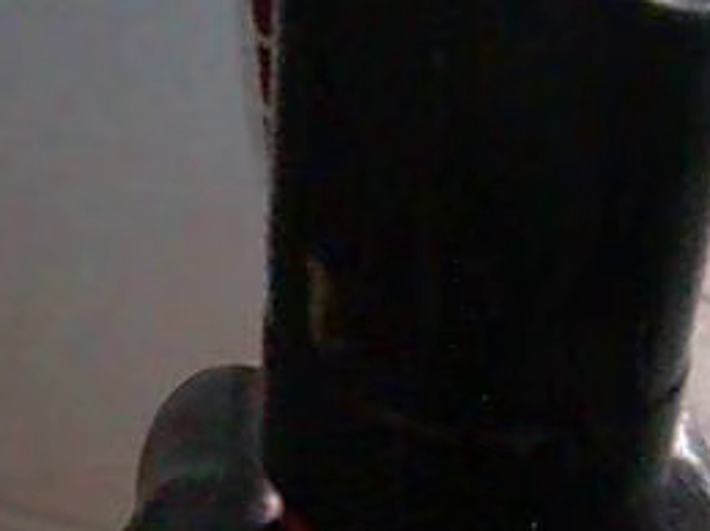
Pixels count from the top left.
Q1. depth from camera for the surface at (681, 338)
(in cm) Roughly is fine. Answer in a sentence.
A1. The z-distance from the camera to the surface at (681, 338) is 6 centimeters.

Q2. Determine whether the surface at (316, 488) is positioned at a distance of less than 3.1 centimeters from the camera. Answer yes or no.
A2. no

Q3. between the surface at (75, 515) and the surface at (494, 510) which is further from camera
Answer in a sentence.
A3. Of the surface at (75, 515) and the surface at (494, 510), the more remote from the camera is the surface at (75, 515).

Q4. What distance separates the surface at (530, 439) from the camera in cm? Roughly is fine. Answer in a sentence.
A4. The surface at (530, 439) appears at a camera distance of 6 centimeters.

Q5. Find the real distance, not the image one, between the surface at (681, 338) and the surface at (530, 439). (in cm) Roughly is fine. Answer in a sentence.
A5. Going straight from the surface at (681, 338) to the surface at (530, 439) covers 1 centimeter.

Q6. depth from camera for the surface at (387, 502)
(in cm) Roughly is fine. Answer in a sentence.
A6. The surface at (387, 502) sits 6 centimeters from the camera.

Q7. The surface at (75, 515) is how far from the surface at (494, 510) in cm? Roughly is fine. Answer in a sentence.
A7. distance from the surface at (494, 510) to the surface at (75, 515) is roughly 39 centimeters

